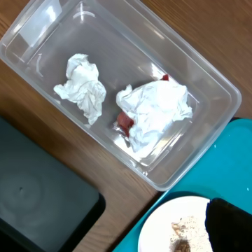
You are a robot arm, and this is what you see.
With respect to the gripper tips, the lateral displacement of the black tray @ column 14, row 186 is 15.4 centimeters to the left.
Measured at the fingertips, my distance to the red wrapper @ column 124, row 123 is 29.1 centimeters.
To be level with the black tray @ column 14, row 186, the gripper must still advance 25.2 centimeters.
